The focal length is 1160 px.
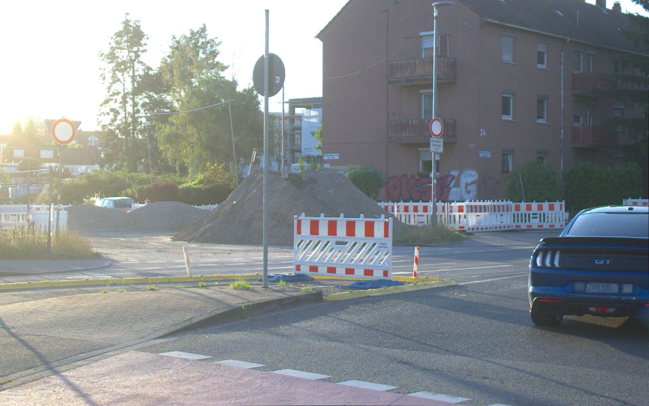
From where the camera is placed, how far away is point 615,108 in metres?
63.7

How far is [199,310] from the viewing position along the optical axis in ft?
43.5

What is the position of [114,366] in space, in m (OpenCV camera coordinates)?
(-1.79, 1.43, 9.98)

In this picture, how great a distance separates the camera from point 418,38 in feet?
184

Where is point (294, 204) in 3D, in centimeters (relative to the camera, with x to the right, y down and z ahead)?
(-87, 17, 3645)

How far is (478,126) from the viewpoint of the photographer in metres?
54.0

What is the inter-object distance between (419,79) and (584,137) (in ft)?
36.6

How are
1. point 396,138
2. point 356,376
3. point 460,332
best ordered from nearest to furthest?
point 356,376, point 460,332, point 396,138

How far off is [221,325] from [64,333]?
66.7 inches

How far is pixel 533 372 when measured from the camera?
390 inches

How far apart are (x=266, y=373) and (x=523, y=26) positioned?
47541 mm

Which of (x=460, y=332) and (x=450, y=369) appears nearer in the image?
(x=450, y=369)

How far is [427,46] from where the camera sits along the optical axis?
5582 cm

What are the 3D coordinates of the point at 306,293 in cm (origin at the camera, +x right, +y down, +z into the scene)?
(-21, 124, 1535)

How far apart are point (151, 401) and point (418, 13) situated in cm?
4921

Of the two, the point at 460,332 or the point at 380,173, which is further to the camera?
the point at 380,173

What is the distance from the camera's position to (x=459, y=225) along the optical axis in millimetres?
41704

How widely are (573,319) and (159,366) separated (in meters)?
4.15

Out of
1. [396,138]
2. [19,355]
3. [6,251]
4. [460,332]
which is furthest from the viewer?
[396,138]

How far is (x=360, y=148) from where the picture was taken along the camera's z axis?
58472mm

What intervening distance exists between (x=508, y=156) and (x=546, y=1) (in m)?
13.0

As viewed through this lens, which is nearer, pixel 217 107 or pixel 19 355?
pixel 19 355

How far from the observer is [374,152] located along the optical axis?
5793cm
